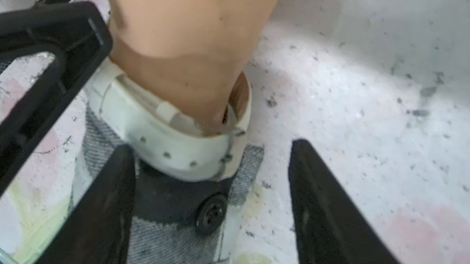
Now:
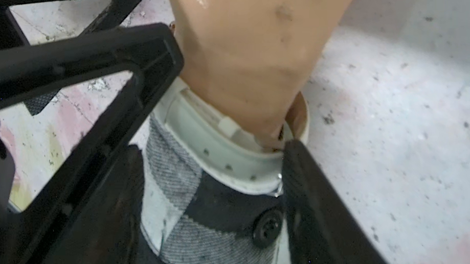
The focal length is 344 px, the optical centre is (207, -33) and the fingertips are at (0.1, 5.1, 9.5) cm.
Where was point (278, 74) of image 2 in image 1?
[218, 54]
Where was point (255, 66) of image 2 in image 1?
[194, 47]
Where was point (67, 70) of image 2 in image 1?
out of view
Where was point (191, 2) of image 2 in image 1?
out of view
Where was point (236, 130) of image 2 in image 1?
[175, 114]
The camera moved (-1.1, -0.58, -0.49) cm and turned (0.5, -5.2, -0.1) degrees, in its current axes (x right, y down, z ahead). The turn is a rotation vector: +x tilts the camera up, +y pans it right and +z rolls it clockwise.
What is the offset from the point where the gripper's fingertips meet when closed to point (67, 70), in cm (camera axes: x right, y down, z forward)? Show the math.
In image 1: out of view, so can't triangulate
Depth: about 9.1 cm
Right of the camera = (x - centre x) * depth / focal length = (67 - 207) * 9.1 / 344 = -3.7 cm
Down from the camera = (y - centre y) * depth / focal length = (70 - (-33)) * 9.1 / 344 = 2.7 cm
Offset = (right, down, depth) - fingertips = (-3.7, 2.7, 9.1) - (0.1, 5.1, 9.5) = (-3.8, -2.4, -0.4) cm
Between the fingers? no
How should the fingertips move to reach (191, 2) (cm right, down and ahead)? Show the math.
In image 1: out of view, so can't triangulate
Depth: about 10.2 cm
Right of the camera = (x - centre x) * depth / focal length = (191 - 207) * 10.2 / 344 = -0.5 cm
Down from the camera = (y - centre y) * depth / focal length = (2 - (-33)) * 10.2 / 344 = 1.0 cm
Offset = (right, down, depth) - fingertips = (-0.5, 1.0, 10.2) - (0.1, 5.1, 9.5) = (-0.6, -4.1, 0.7) cm
Between the fingers? no
